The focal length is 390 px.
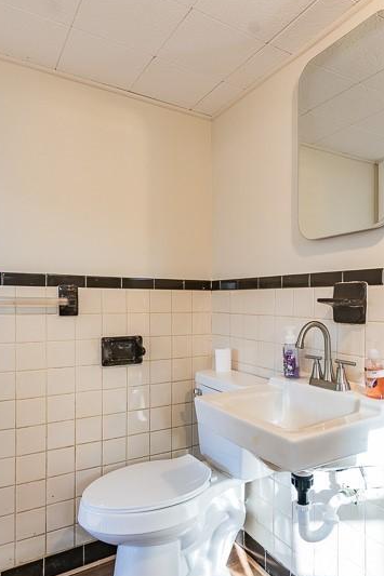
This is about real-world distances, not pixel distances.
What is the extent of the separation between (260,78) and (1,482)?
1.99 m

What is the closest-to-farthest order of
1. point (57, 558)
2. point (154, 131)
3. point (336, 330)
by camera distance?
point (336, 330) → point (57, 558) → point (154, 131)

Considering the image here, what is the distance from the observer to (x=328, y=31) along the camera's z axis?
4.80 ft

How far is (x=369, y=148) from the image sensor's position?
1.29 meters

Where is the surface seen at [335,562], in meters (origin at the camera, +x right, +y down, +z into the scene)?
(0.51, 0.98, 1.25)

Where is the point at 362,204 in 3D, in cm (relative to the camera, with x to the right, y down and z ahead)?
(56, -26, 127)

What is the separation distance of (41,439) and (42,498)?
253 millimetres

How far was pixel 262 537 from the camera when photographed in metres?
1.60

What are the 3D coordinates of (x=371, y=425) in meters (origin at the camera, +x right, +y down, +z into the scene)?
(0.48, 0.37, 0.98)

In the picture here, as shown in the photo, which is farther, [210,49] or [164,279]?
[164,279]

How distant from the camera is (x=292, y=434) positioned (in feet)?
2.96

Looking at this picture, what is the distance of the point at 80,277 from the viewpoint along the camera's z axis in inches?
67.8

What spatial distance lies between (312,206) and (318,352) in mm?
546

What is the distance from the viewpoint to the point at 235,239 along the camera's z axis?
1.91 metres

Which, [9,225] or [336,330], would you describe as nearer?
[336,330]

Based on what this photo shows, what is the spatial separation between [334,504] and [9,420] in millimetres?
1282

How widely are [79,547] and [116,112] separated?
1.95 m

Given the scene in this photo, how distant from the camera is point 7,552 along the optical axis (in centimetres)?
149

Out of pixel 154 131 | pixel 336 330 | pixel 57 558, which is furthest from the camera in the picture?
pixel 154 131

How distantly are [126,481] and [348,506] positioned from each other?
829 mm

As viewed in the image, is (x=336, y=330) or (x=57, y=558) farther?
(x=57, y=558)

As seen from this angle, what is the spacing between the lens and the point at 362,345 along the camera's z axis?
1235 millimetres

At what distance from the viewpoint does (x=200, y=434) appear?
4.51 ft
